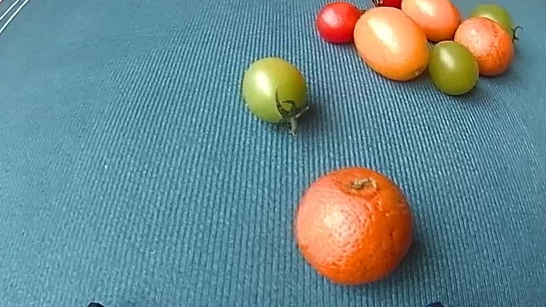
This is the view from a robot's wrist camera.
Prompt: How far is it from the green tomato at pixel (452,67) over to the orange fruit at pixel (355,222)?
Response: 12.1 centimetres.

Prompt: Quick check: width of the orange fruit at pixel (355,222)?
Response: 3.7 centimetres.

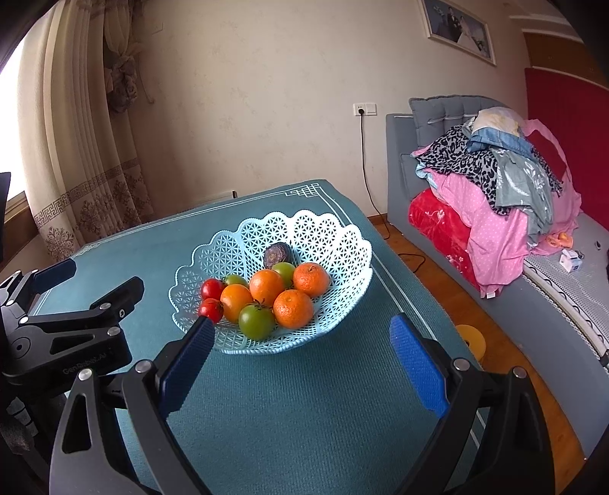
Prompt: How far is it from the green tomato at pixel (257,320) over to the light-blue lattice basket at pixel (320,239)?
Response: 14.1 centimetres.

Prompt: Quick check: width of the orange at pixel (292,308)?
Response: 3.8 centimetres.

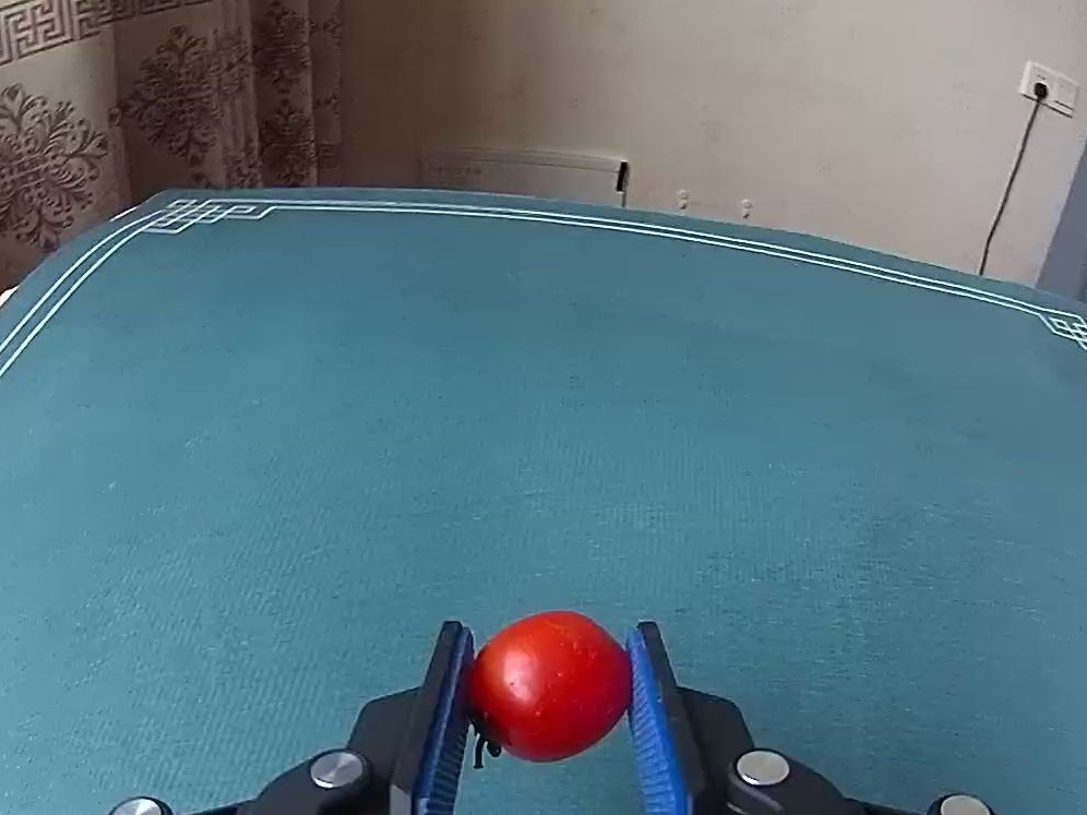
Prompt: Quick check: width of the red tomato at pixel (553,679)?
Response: 2.7 centimetres.

